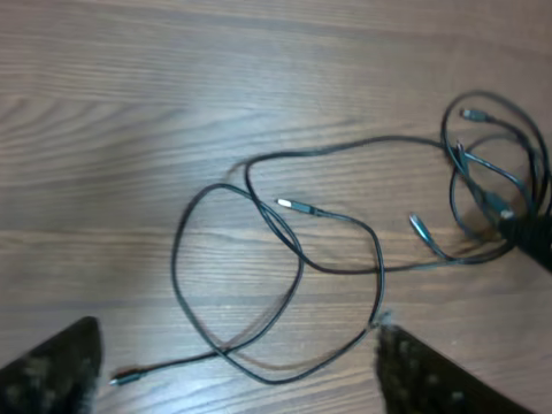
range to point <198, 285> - 383 mm
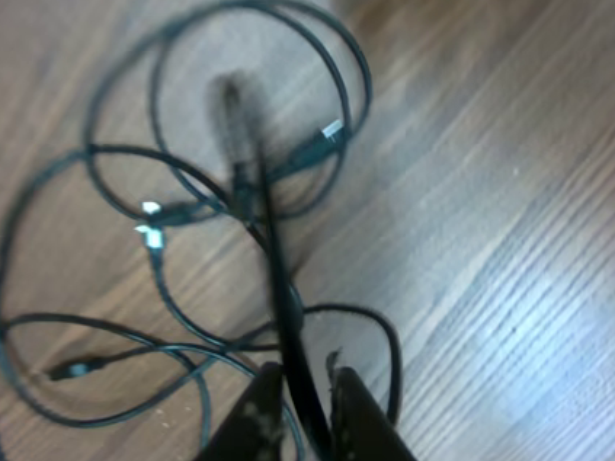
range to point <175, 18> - 280 mm
